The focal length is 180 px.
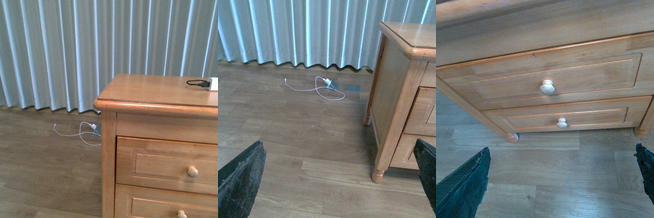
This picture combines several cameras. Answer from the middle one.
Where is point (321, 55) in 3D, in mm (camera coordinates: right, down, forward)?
(-50, -468, 1583)

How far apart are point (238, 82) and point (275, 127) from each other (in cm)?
64.4

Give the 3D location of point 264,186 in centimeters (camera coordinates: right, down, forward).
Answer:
(-23.0, 28.9, 65.4)

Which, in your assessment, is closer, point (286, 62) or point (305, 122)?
point (305, 122)

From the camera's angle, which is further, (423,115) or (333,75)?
(333,75)

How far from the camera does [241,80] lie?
137.8 cm

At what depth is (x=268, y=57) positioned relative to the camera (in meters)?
1.63

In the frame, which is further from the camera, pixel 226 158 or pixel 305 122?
pixel 305 122

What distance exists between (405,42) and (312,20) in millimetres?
1167

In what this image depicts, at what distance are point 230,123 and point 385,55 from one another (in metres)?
0.83

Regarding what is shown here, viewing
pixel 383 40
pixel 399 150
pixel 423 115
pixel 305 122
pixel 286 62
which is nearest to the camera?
pixel 423 115

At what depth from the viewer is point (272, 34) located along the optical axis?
148.8 centimetres

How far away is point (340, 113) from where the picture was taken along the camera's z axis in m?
1.09

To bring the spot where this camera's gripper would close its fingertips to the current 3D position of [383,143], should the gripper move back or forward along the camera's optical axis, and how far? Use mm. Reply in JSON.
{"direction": "forward", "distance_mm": 480}

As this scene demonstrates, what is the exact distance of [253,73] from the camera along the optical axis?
1.50m

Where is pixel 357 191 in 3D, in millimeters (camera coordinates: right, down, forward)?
(112, 300, 660)

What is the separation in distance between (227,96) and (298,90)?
0.48 metres

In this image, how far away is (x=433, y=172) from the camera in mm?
85

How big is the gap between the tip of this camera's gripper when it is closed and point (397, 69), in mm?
469

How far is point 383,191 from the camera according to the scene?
2.174 ft

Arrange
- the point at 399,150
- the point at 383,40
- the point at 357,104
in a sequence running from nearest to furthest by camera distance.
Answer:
the point at 399,150 → the point at 383,40 → the point at 357,104

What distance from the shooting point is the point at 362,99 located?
1.24m

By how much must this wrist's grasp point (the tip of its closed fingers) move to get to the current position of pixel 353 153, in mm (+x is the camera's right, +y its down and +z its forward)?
(114, 181, 722)

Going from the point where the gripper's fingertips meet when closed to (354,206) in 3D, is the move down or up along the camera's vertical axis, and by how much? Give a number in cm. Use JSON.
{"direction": "down", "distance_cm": 31.3}

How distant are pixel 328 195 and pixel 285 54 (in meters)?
1.30

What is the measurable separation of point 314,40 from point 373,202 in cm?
129.2

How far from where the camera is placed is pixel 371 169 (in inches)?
29.45
